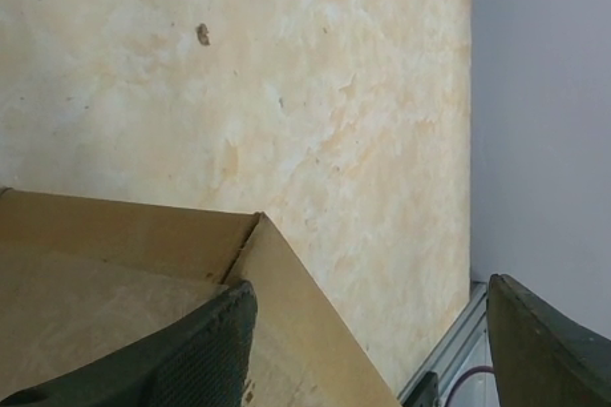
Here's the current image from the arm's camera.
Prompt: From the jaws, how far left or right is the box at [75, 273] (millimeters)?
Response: Best guess: 83 mm to the left.

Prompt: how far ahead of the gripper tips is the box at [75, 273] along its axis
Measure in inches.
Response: The box at [75, 273]: 0.4 in.

